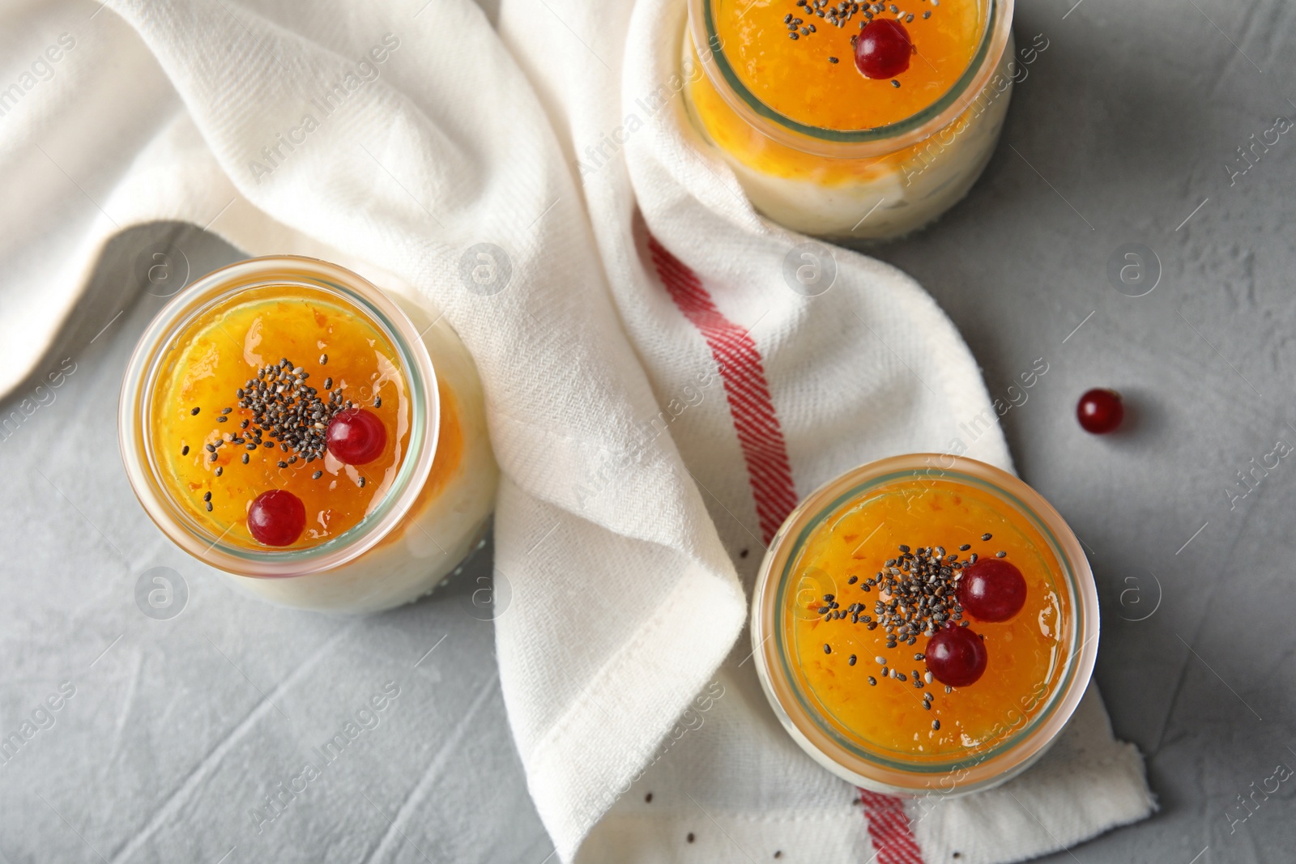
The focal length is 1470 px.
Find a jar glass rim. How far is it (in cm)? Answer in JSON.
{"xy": [969, 759], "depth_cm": 33.6}
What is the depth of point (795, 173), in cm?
35.3
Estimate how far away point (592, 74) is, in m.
0.372
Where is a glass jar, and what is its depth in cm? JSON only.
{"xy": [419, 483], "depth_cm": 33.2}
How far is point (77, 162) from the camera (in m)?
0.400
